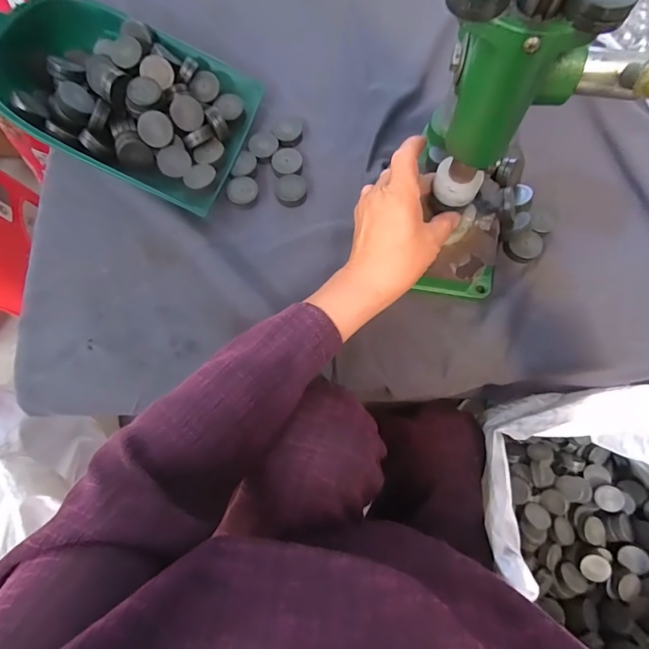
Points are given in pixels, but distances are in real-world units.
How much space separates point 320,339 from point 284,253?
142 millimetres

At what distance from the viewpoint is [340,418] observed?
323mm

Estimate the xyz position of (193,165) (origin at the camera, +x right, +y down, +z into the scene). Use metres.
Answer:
(-0.137, -0.166, 0.427)

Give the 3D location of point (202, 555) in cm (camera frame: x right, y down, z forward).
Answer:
(-7.7, 14.5, 25.7)

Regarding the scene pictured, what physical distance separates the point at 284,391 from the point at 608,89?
0.293 meters

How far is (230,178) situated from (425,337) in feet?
0.859

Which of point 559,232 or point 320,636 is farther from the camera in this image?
point 559,232

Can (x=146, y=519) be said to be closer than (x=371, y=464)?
Yes

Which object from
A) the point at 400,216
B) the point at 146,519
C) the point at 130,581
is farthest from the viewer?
the point at 400,216

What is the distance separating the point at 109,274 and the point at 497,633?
43.1cm

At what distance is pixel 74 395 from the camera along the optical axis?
379 mm

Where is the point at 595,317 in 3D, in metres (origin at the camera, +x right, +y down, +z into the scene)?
(0.267, -0.006, 0.404)

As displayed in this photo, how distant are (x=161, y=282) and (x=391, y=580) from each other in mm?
327

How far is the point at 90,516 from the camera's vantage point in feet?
0.747

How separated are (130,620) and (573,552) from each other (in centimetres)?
54.3

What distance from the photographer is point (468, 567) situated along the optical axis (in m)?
0.291

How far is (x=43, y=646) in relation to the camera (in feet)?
0.601

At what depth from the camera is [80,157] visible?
401 mm

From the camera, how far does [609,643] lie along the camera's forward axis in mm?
486

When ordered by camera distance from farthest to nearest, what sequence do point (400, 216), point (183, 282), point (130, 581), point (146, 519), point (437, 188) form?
1. point (183, 282)
2. point (437, 188)
3. point (400, 216)
4. point (146, 519)
5. point (130, 581)

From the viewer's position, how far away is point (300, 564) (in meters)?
0.266

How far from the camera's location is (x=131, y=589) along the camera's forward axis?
216mm

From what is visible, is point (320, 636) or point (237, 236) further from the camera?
point (237, 236)
